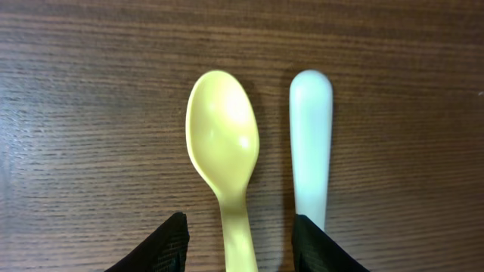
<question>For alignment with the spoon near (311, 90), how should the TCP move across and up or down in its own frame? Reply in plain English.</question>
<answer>In gripper coordinates, pointing the fingers straight at the spoon near (311, 90) calls for a shift of 0.034 m right and 0.042 m up.</answer>
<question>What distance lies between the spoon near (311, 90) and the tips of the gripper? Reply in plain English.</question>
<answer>The spoon near (311, 90) is 0.070 m away.</answer>
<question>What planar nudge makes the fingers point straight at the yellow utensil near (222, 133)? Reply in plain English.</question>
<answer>Move 0.008 m left and 0.025 m up to align with the yellow utensil near (222, 133).</answer>
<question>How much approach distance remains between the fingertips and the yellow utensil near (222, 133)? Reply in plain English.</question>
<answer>Around 0.031 m to go.</answer>
